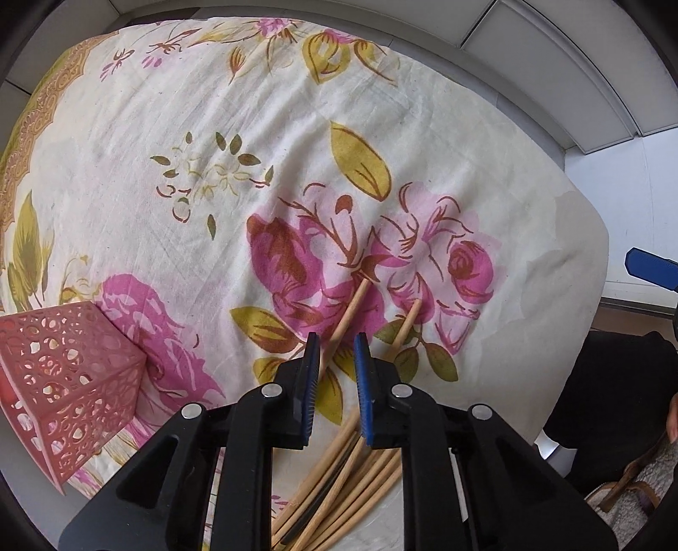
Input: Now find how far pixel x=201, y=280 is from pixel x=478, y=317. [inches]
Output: 6.4 in
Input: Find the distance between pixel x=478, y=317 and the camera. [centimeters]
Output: 14.2 cm
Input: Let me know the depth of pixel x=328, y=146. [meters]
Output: 0.130 m
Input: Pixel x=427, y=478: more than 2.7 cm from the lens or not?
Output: Yes
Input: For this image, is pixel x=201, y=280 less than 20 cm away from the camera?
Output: Yes
